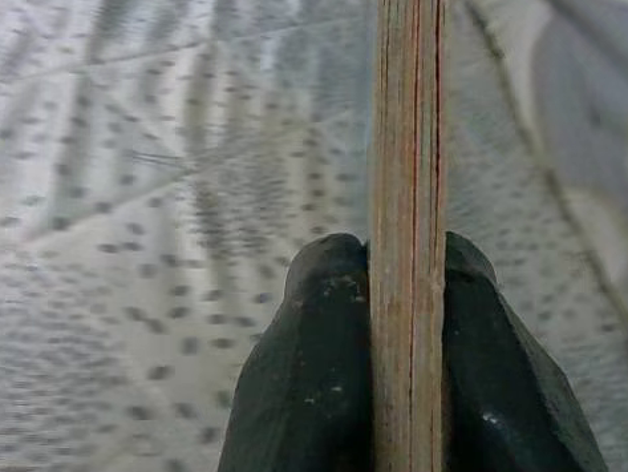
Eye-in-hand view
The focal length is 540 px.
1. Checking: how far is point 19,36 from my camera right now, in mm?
329 mm.
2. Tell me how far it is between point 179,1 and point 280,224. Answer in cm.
22.1 cm.
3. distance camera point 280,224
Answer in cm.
29.7 cm.
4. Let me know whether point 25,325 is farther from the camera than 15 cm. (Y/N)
Y.
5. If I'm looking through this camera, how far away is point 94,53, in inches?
13.4 in.
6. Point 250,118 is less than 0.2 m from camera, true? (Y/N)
N.
